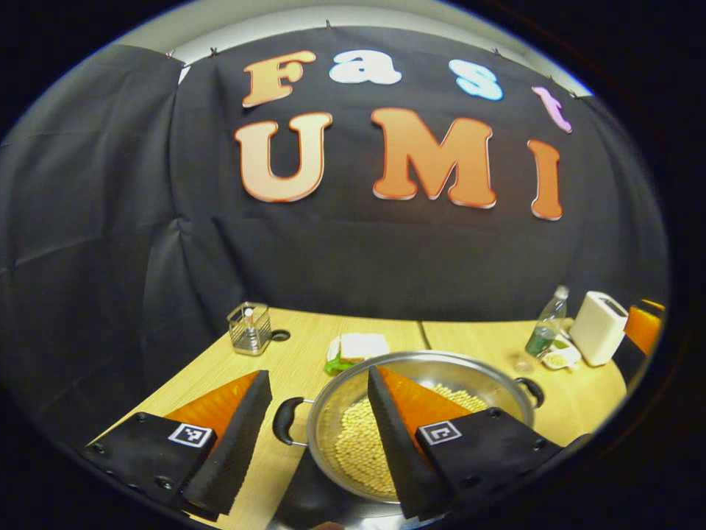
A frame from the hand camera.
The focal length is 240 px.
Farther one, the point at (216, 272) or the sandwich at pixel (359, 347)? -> point at (216, 272)
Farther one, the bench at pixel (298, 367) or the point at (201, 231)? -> point at (201, 231)
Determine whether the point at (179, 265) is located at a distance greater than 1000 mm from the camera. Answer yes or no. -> no
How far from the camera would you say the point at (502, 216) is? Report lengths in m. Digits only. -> 0.569
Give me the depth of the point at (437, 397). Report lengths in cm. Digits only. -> 10.3
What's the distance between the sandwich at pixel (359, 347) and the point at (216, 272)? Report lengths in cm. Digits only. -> 57.0
